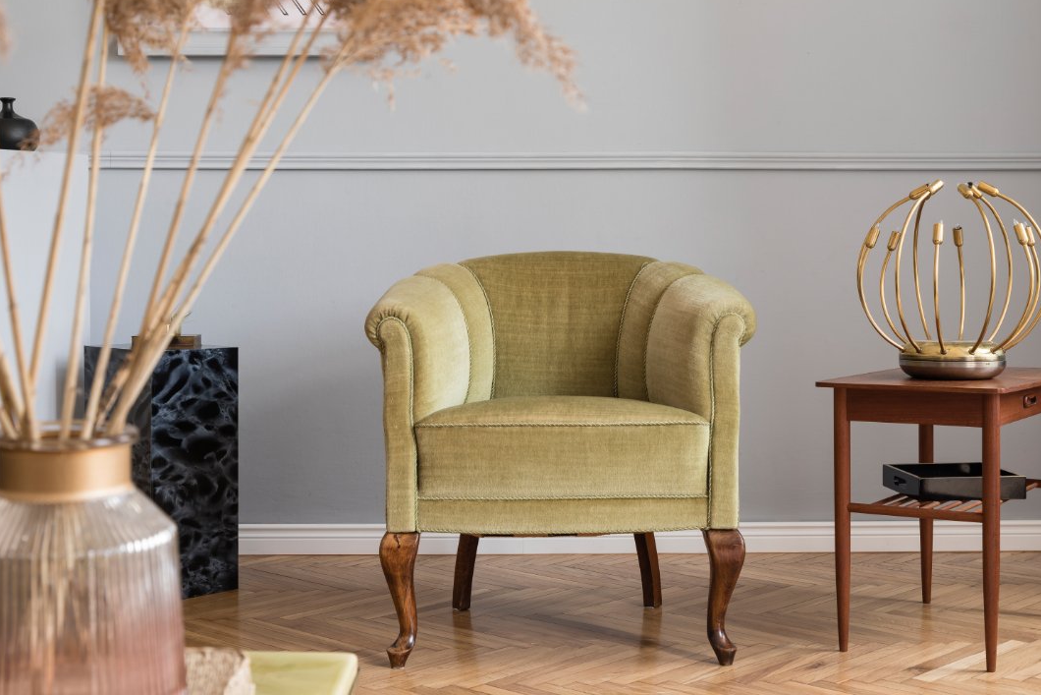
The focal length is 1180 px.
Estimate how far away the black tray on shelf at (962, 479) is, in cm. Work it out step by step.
Opposite edges: (881, 481), (1026, 481)
Actual size ≈ 28.5 cm
Size in pixels = 1026 - 881 = 145 px
Distance from the camera = focal length · actual size / size in pixels = 1180 · 28.5 / 145 = 231.9 cm
